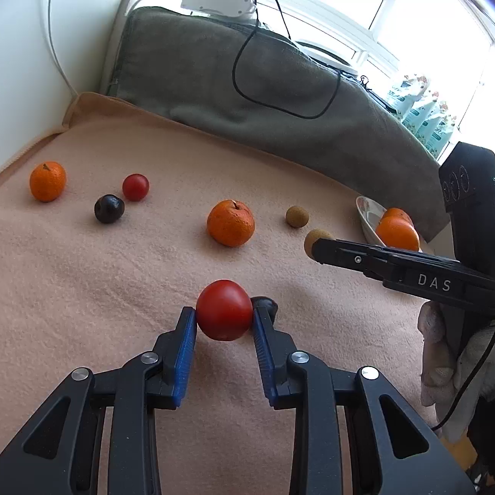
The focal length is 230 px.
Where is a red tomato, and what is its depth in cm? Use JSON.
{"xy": [224, 308], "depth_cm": 11.1}
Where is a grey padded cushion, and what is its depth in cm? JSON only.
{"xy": [175, 61], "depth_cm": 25.2}
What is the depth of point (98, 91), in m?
0.272
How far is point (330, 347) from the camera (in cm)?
15.9
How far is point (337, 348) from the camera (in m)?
0.160
